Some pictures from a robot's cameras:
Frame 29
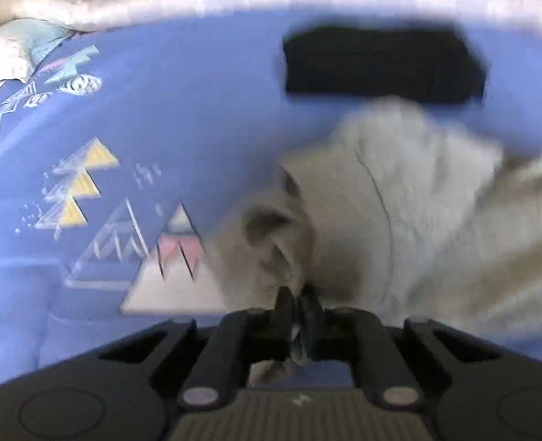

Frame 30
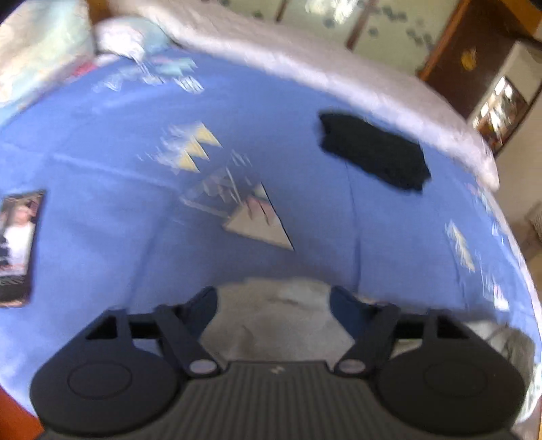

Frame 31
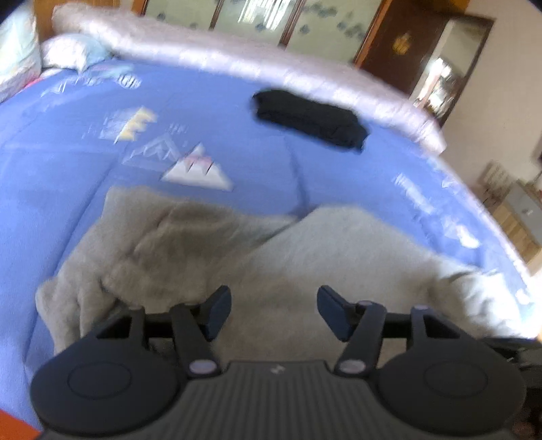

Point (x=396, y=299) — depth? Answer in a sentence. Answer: Its depth is about 22.5 cm.
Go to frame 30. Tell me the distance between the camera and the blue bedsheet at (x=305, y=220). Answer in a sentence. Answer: That's 34.0 cm.
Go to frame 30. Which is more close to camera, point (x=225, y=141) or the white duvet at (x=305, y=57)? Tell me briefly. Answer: Should be point (x=225, y=141).
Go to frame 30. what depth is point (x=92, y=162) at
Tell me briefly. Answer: Estimated at 27.6 cm.
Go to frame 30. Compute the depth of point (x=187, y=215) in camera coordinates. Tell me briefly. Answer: Roughly 28.0 cm from the viewpoint.
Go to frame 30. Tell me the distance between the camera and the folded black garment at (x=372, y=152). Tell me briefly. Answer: Somewhere near 47.1 cm.
